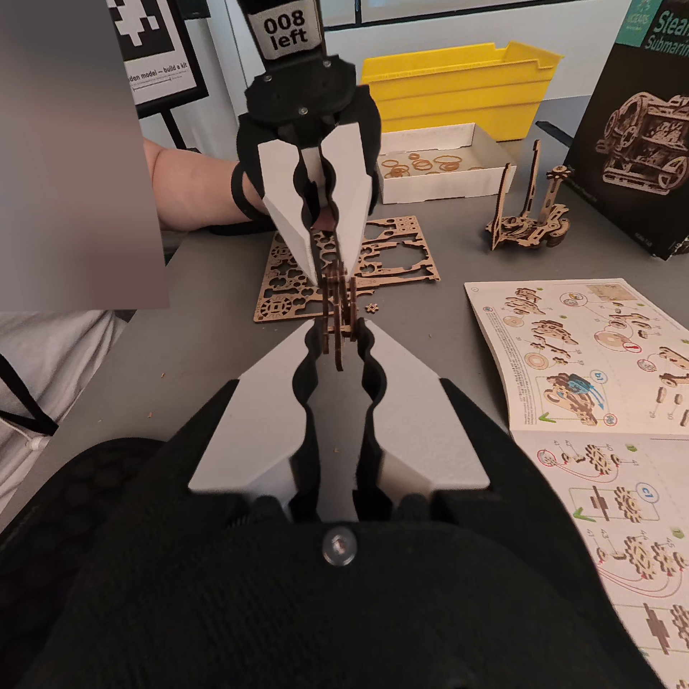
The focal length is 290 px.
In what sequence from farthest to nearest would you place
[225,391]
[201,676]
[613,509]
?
[613,509], [225,391], [201,676]

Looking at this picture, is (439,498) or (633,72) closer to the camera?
(439,498)

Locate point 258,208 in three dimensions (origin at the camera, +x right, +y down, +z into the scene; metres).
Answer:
(-0.095, -0.150, 0.319)

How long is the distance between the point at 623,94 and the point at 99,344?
24.05 inches

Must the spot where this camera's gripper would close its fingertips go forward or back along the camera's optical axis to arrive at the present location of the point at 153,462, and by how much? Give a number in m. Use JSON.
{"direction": "back", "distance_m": 0.085}

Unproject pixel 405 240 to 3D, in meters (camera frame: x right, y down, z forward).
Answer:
(0.072, -0.122, 0.340)

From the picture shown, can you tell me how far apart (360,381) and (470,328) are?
0.107 m

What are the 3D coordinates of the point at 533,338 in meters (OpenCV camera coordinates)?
(0.143, -0.004, 0.219)

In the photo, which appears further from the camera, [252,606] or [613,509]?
[613,509]

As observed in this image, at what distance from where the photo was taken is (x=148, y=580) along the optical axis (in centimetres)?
4.6

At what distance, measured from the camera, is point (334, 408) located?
0.211 meters

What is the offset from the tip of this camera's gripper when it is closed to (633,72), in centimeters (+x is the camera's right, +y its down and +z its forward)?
(28.5, -25.3, 13.0)

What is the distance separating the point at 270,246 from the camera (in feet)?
1.156

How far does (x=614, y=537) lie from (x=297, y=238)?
23.0 cm

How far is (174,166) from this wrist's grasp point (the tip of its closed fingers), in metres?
0.338

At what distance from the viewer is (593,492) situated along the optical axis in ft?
0.530

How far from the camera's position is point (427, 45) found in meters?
2.074

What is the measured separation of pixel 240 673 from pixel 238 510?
0.026 m

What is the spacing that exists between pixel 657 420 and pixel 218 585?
0.254m

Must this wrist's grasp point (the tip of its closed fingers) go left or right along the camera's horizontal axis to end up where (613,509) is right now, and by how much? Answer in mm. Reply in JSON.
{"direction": "right", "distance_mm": 147}

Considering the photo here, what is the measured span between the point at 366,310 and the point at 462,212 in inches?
8.34

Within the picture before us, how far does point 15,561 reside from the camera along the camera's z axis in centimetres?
15.0

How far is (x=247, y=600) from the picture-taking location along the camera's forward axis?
0.044 metres

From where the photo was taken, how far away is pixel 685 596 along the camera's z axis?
0.437 feet

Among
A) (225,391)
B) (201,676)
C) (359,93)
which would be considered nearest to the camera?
(201,676)

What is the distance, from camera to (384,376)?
9.4cm

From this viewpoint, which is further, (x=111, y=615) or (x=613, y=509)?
(x=613, y=509)
